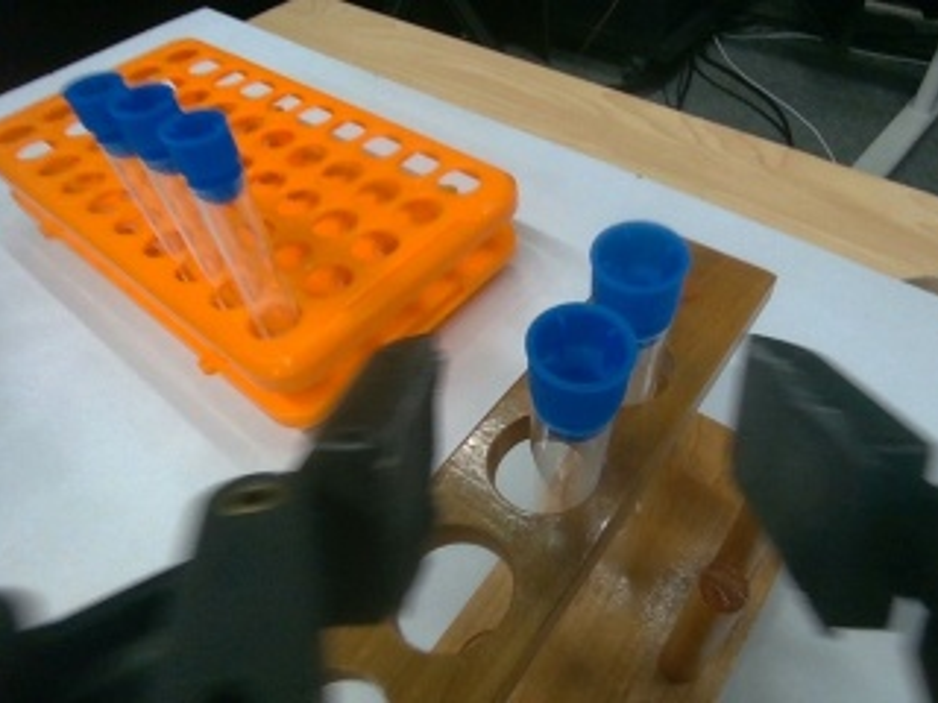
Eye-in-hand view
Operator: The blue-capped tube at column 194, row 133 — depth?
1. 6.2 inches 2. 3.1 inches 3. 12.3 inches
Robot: 1
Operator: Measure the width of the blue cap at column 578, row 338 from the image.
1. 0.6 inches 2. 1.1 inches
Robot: 1
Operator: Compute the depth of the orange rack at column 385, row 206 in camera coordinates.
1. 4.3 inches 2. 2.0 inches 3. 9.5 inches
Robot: 3
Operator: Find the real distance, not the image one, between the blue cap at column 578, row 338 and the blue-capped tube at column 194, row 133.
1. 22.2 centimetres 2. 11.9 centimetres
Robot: 2
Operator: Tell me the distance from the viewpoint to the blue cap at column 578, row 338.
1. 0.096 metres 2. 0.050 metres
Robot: 1
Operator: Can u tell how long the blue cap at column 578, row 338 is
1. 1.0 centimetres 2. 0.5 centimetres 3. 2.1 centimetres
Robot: 3
